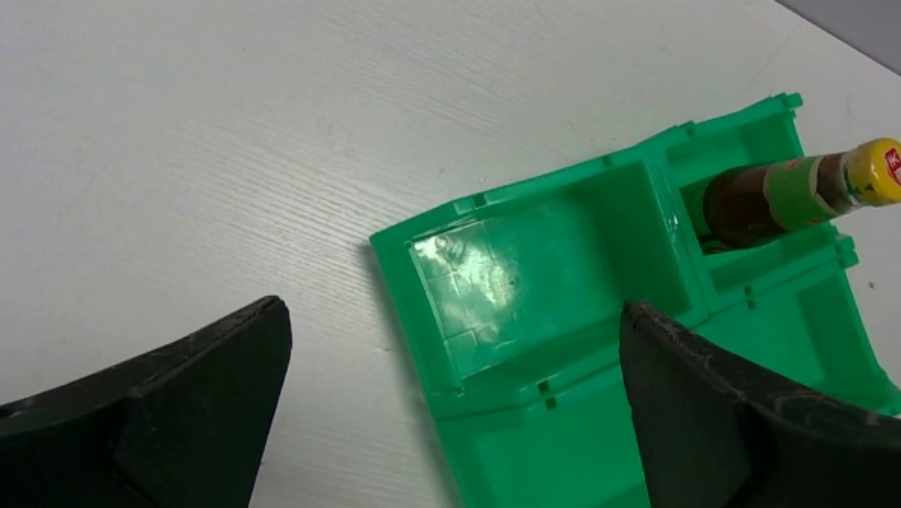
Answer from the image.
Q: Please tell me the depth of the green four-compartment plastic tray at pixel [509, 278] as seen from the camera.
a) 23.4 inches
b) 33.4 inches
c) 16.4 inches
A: c)
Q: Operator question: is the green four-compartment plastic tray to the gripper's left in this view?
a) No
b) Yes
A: a)
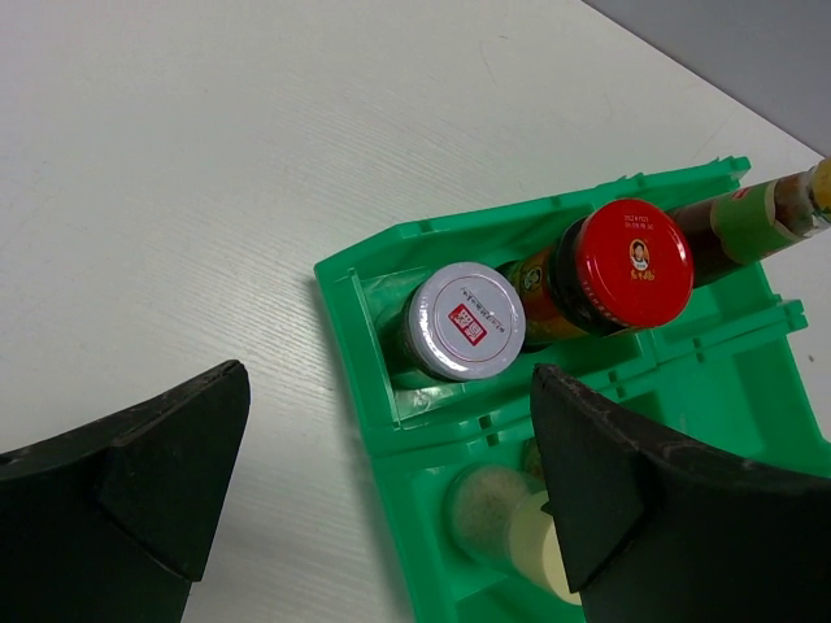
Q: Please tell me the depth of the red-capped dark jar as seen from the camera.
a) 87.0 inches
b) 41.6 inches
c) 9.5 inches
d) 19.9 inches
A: c)
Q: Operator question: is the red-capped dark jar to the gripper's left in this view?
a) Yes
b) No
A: b)
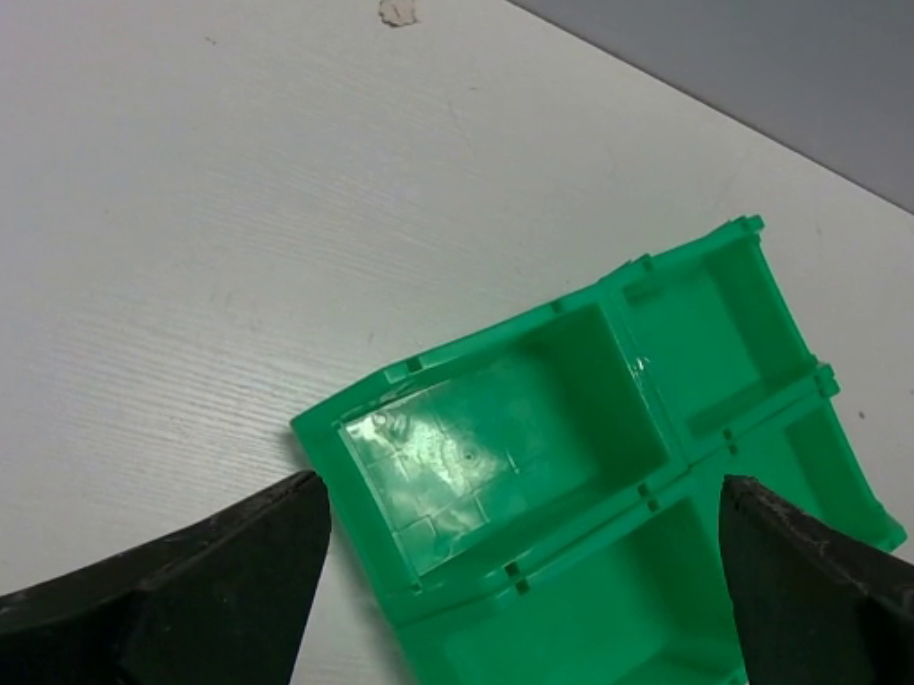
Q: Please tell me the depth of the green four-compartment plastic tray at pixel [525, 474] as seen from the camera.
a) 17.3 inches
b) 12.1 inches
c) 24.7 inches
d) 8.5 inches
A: a)
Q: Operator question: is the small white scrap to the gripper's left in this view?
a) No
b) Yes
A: b)
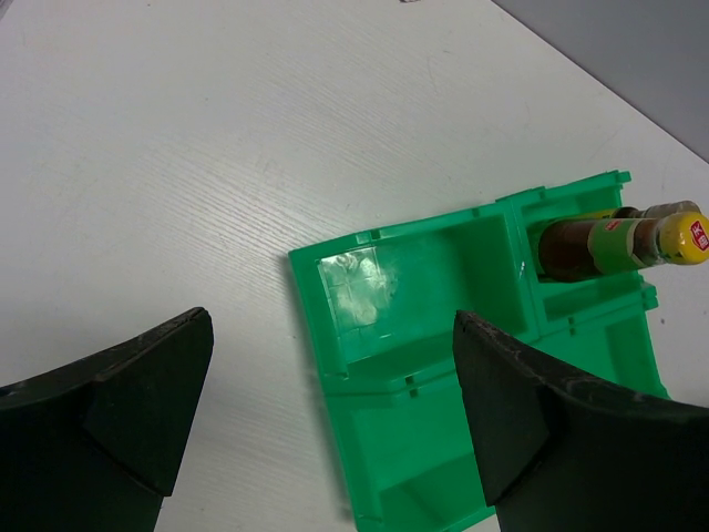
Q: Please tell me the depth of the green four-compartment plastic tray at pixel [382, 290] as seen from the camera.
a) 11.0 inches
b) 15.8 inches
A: b)
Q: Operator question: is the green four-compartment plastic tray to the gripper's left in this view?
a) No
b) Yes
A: a)
